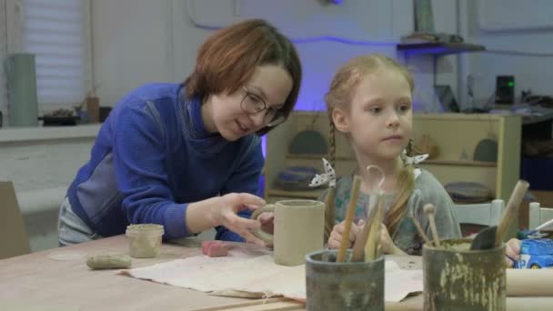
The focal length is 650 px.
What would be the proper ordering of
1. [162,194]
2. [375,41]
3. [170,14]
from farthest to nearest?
[375,41] → [170,14] → [162,194]

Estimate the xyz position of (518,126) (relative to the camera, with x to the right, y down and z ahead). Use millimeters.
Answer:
(1439, -170, 3879)

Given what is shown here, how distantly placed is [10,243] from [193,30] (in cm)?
215

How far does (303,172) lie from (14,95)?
6.12 feet

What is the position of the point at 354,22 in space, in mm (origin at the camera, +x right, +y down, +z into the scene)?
(630, -1079, 5289)

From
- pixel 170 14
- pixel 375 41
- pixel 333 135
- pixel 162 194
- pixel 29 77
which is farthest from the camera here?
pixel 375 41

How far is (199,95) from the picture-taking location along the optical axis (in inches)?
63.2

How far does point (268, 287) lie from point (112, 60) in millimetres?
2481

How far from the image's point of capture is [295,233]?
1.23 meters

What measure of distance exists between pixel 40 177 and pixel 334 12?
2.95 m

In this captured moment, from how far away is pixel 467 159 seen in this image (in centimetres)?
397

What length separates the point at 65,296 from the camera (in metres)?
1.04

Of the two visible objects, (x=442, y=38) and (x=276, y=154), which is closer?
(x=276, y=154)

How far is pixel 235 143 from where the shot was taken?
1702 millimetres

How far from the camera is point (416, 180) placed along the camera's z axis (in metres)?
1.63

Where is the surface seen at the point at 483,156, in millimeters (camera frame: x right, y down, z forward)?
(1211, 8, 3824)

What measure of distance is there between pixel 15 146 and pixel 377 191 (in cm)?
225

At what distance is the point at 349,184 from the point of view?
1.77m

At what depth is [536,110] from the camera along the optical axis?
5.58 meters

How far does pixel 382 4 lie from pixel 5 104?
364 cm

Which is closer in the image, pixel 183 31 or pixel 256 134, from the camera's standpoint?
pixel 256 134

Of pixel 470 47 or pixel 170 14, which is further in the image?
pixel 470 47

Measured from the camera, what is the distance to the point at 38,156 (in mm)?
2752
